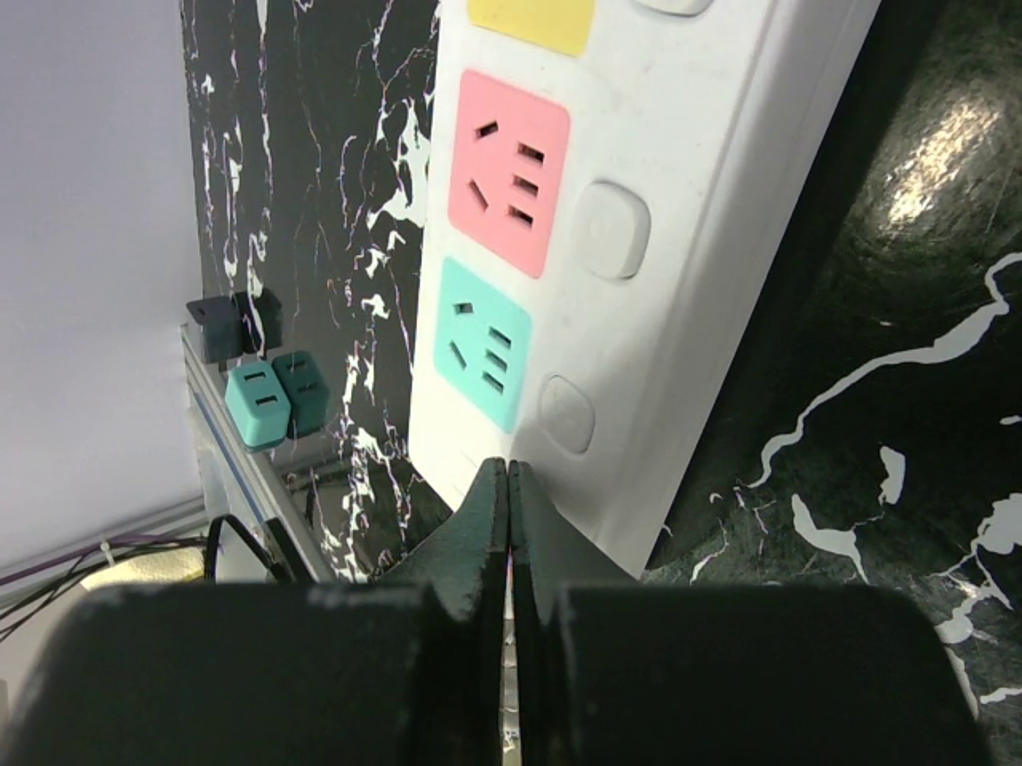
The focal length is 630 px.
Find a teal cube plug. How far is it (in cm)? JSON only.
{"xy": [257, 402], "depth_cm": 37.0}
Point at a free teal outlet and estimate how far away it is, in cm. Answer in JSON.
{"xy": [484, 331], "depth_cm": 14.6}
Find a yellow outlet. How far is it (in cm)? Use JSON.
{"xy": [534, 27], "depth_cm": 10.8}
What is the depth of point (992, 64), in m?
0.087
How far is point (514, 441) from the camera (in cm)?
15.0
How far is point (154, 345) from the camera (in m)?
0.564
